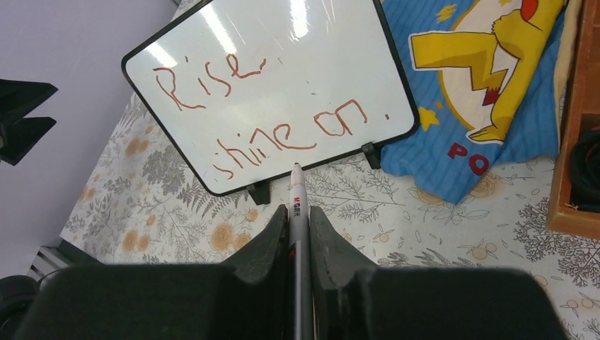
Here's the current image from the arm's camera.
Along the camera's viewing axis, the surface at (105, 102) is 29.3 in out.
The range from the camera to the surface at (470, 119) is 12.5 in.
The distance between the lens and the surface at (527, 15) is 12.2 in.
